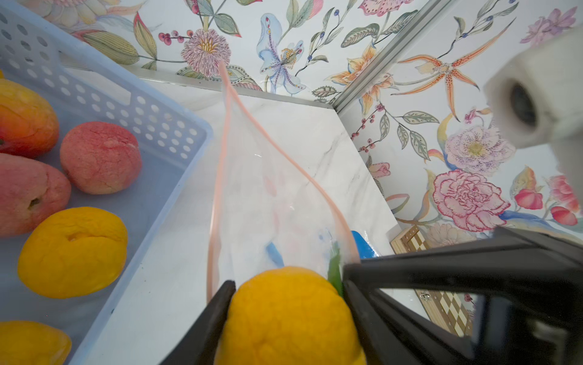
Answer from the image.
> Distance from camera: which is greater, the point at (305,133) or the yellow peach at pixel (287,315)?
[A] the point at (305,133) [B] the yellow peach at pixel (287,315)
[A]
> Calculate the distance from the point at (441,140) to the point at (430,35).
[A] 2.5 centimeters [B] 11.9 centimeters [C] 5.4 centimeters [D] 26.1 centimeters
[D]
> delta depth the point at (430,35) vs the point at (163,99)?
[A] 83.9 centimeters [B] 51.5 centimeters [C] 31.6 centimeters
[C]
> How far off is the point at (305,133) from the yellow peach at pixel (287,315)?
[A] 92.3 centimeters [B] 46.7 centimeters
[B]
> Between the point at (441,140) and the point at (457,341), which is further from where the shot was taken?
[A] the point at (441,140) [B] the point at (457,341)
[A]
